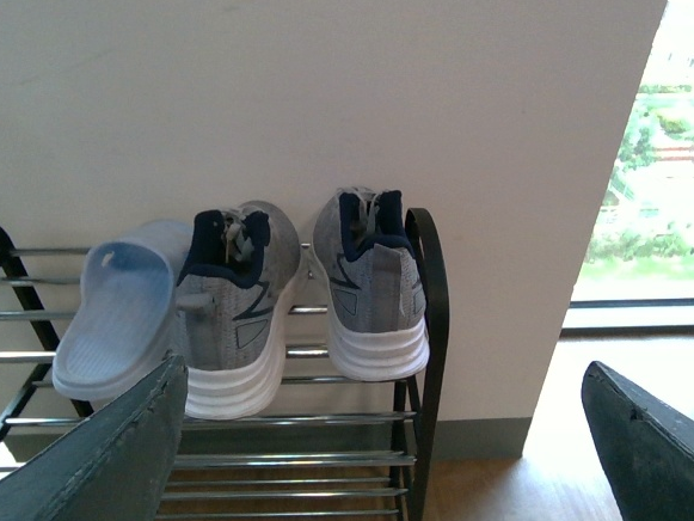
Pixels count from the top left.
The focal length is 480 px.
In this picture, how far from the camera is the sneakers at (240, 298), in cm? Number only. 33.4
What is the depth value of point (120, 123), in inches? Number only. 19.4
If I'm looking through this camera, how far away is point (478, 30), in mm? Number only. 460
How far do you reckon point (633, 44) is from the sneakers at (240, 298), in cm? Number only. 45.7
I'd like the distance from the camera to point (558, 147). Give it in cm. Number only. 52.7
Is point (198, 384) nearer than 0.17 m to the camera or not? no
